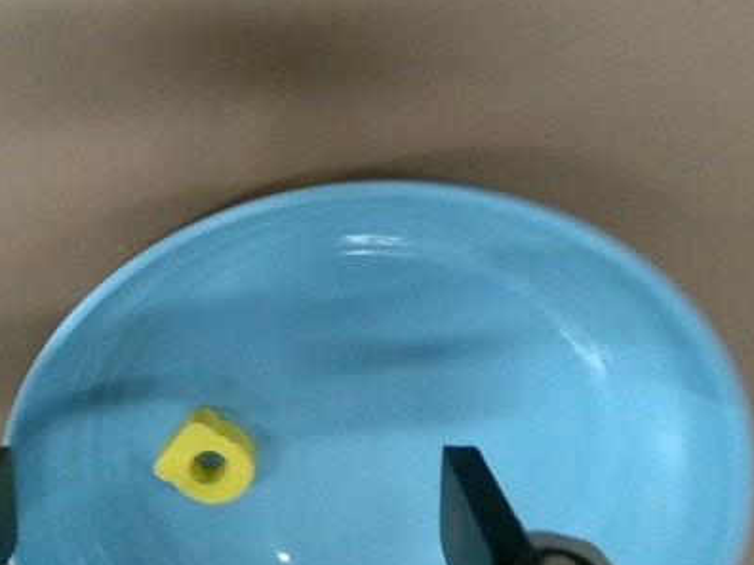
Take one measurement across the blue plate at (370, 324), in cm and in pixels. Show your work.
True span ≈ 18.2 cm
Edges: (16, 407), (747, 407)
Span in the image = 747 - 16 = 731 px
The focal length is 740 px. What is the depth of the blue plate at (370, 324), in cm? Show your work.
Depth = focal length * true span / span in the image = 740 * 18.2 / 731 = 18.4 cm
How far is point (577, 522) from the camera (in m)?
0.217
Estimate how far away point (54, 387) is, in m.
0.189
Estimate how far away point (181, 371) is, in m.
0.203
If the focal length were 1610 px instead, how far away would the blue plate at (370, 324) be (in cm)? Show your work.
Depth = focal length * true span / span in the image = 1610 * 18.2 / 731 = 40.1 cm
